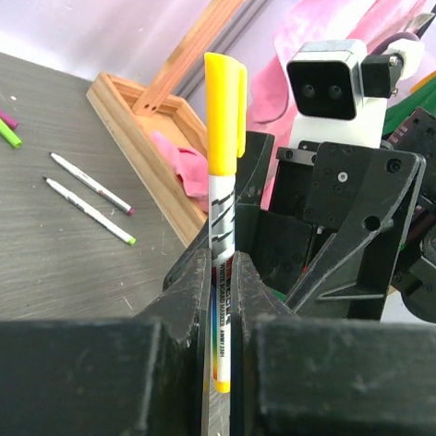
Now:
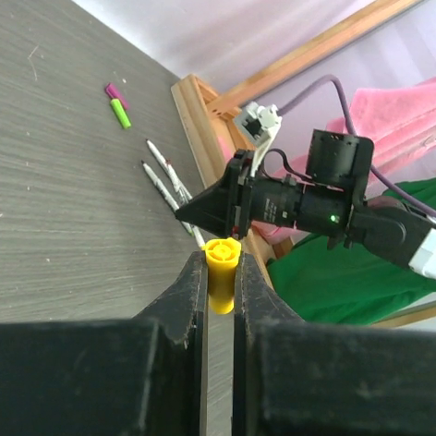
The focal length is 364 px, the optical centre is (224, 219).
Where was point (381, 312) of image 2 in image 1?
hidden
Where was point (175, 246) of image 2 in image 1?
[106, 262]
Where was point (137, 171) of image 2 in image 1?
[38, 190]
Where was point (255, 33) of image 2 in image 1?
[163, 10]
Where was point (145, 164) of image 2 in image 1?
[49, 180]
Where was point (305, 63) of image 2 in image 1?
[222, 21]
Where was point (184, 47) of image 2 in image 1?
[91, 49]
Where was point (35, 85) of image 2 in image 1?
out of view
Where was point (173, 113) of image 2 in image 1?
[92, 119]
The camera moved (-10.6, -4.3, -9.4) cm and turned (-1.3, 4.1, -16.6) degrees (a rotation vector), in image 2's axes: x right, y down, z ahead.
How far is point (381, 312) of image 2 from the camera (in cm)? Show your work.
Match in image 1: hidden, so can't triangulate
Depth ≈ 52.6 cm
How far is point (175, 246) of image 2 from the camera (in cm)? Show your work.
Match in image 1: (106, 262)
Lens distortion: small
With the camera's turn undone = (106, 262) rotated by (1.3, -4.1, 16.6) degrees = (71, 215)
Disparity in x = 71 − 175 = -104 px
Pixels from centre = 71 − 224 = -153 px
Depth = (focal length × move right − pixels from centre × move ahead) ÷ disparity = (364 × (-10.6) − (-153) × (-9.4)) ÷ (-104) = (-3858.4 − 1438.2) ÷ (-104) = -5296.6 ÷ (-104) = 50.9 cm
